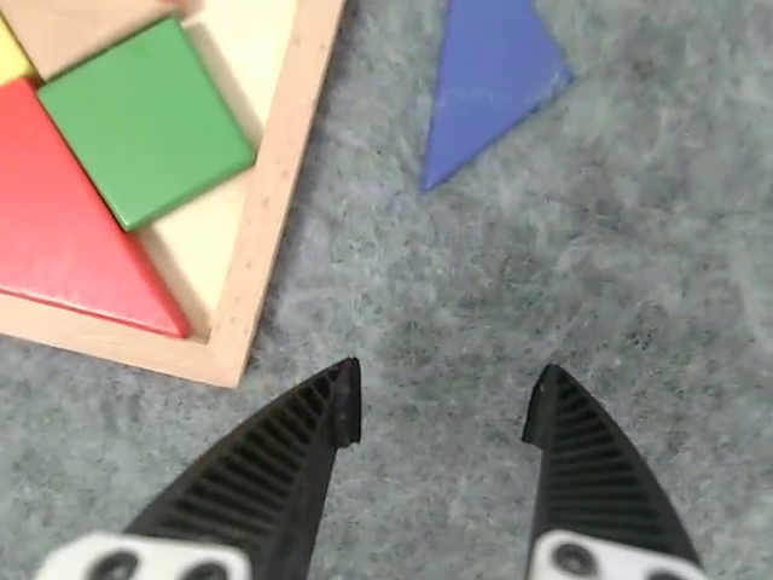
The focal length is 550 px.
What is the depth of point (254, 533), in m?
0.081
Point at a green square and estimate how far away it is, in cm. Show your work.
Pixel: (145, 121)
Edges: (82, 164), (215, 84)
Size in pixels = √((215 − 82)² + (164 − 84)²) = 155 px
Physical size ≈ 3.6 cm
Distance = focal length × physical size ÷ size in pixels = 550 × 3.6 ÷ 155 = 12.8 cm
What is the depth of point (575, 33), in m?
0.150
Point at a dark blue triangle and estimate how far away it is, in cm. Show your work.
Pixel: (490, 71)
Edges: (437, 89), (542, 105)
Size in pixels = √((542 − 437)² + (105 − 89)²) = 106 px
Physical size ≈ 2.8 cm
Distance = focal length × physical size ÷ size in pixels = 550 × 2.8 ÷ 106 = 14.5 cm
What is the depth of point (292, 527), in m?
0.086
